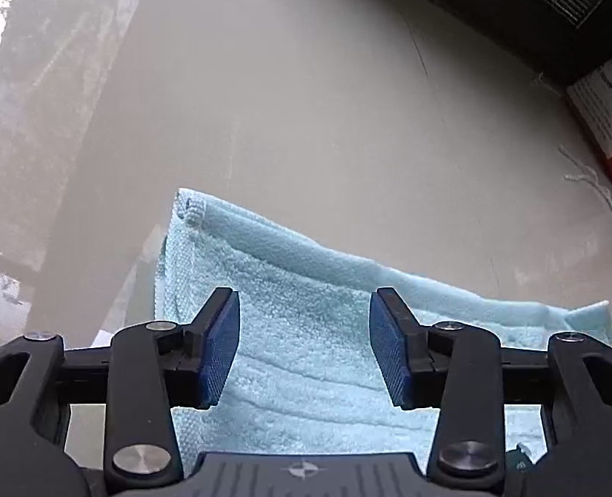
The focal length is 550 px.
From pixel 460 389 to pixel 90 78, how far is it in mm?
252

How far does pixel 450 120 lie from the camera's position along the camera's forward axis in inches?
19.12

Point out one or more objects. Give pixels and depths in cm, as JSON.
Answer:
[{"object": "glossy cream bench", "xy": [218, 12], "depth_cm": 38.2}, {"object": "pale blue towel", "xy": [293, 309], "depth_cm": 21.2}]

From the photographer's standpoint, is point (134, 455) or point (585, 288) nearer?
point (134, 455)

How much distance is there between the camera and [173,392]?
9.8 cm

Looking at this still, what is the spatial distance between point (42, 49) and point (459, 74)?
1.538 ft

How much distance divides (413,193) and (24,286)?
0.26 metres

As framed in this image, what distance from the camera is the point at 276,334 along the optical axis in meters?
0.20

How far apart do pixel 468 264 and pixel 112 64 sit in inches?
9.78

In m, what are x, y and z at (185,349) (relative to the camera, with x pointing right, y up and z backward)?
(-0.023, -0.020, -0.105)

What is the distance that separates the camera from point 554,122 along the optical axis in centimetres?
68.4

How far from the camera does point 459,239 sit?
14.21 inches

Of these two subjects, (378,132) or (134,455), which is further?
(378,132)

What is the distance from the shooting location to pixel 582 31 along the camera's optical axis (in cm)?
78.0

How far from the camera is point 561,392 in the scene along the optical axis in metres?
0.08

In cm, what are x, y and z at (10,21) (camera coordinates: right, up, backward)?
(-16.4, 11.9, -25.4)

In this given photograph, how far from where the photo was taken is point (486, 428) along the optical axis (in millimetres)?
70
